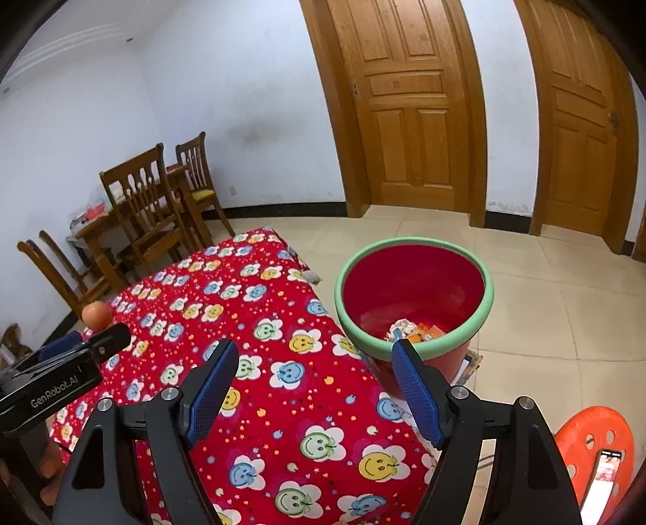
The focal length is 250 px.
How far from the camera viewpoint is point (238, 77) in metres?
1.397

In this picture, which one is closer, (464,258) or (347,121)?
(464,258)

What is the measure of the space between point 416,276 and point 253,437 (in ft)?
1.332

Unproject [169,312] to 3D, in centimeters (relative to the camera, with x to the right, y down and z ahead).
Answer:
(-25.9, 6.3, 37.9)

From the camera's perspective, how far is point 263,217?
2197 millimetres

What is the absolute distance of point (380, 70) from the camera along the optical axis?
47.06 inches

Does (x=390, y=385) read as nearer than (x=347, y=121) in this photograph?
Yes

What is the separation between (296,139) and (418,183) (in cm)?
93.2

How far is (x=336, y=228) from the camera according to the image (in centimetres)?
172.0

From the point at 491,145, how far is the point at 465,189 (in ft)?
1.479

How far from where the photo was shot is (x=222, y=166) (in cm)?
204.0

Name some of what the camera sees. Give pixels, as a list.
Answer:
- orange stool [594, 448]

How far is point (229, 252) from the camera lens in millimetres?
506

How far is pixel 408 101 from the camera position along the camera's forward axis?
4.154 feet

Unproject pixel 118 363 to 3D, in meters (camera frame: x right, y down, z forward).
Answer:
(-0.330, 0.144, 0.297)

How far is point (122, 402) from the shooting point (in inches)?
9.16

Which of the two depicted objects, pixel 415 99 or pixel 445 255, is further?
pixel 415 99

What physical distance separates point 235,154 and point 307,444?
2.199 meters
